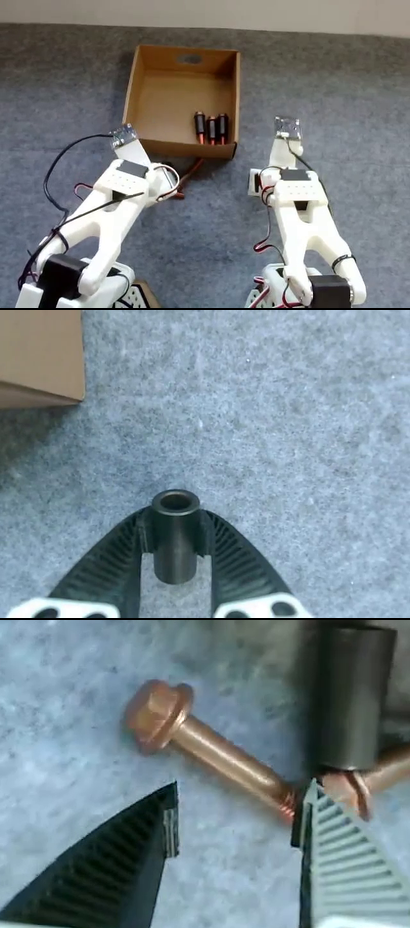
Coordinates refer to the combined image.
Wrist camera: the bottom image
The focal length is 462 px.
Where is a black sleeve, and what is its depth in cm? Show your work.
Pixel: (353, 698)
Edge pixels: (337, 769), (360, 625)
Size in pixels = sqrt((360 - 337)^2 + (769 - 625)^2) = 146 px
Actual size ≈ 3.6 cm
Distance from the camera = focal length * actual size / size in pixels = 462 * 3.6 / 146 = 11.4 cm
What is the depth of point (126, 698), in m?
0.11
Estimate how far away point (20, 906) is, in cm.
8.2
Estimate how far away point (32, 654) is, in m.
0.11
